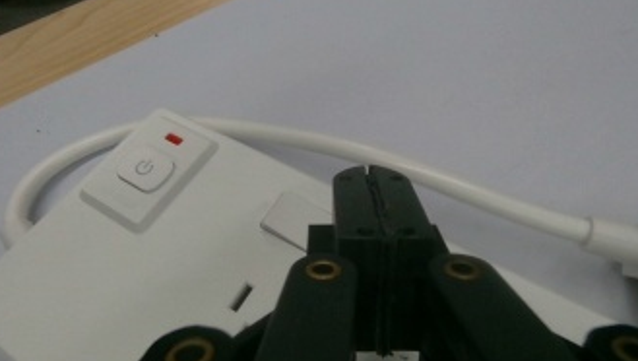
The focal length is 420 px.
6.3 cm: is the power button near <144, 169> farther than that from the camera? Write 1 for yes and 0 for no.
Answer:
1
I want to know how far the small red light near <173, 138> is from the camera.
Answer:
The small red light near <173, 138> sits about 14.1 cm away.
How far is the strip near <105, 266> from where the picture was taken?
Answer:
About 12.0 cm from the camera.
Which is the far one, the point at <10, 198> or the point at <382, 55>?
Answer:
It's the point at <382, 55>.
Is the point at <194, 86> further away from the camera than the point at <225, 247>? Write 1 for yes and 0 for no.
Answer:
1
